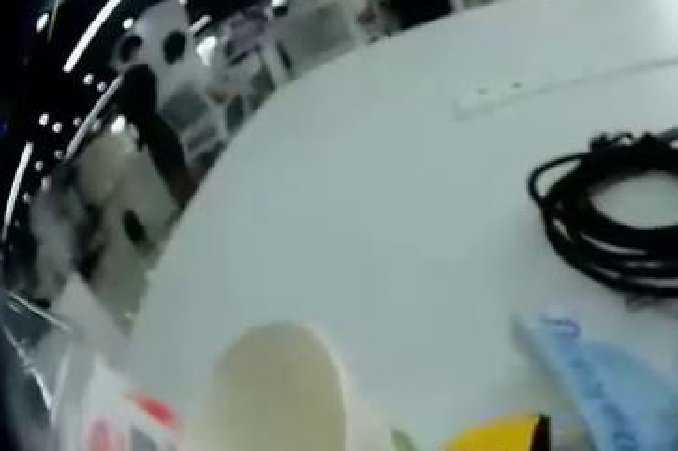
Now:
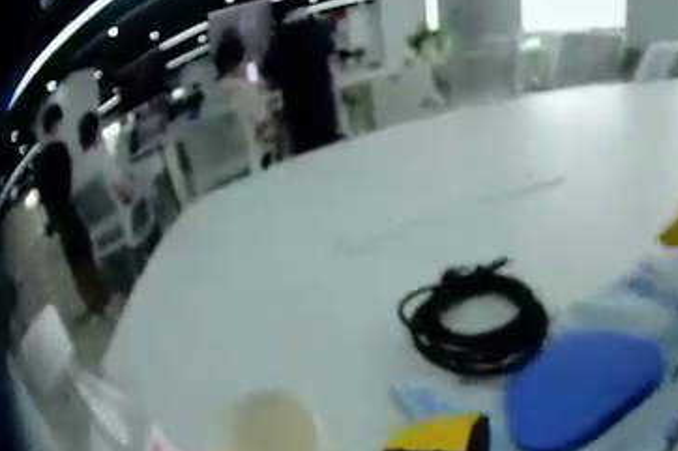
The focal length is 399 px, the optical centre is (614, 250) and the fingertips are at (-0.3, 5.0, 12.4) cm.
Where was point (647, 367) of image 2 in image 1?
out of view
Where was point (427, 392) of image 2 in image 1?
[570, 324]
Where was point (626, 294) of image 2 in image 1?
out of view
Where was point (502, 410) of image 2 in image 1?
out of view
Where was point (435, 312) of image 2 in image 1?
[582, 190]
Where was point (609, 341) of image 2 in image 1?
out of view
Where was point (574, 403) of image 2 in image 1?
out of view
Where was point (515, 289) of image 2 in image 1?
out of view
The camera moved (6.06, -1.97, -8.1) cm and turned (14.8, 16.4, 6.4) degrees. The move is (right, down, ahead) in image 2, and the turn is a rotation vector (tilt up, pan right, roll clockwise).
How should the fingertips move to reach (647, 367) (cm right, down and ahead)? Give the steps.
Match in image 1: out of view, so can't triangulate
Estimated depth ~ 24.4 cm
Right of the camera ~ 2.1 cm
Down from the camera ~ 7.4 cm
Offset = (right, down, depth) - fingertips = (2.1, 7.4, 24.4) - (-0.3, 5.0, 12.4) = (2.4, 2.4, 12.0) cm
Between the fingers? no
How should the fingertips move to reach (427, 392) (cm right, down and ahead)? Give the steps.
Match in image 1: (570, 324)
Lens distortion: too large to triangulate
Estimated depth ~ 21.8 cm
Right of the camera ~ -11.6 cm
Down from the camera ~ 8.9 cm
Offset = (right, down, depth) - fingertips = (-11.6, 8.9, 21.8) - (-0.3, 5.0, 12.4) = (-11.3, 3.9, 9.4) cm
Between the fingers? no
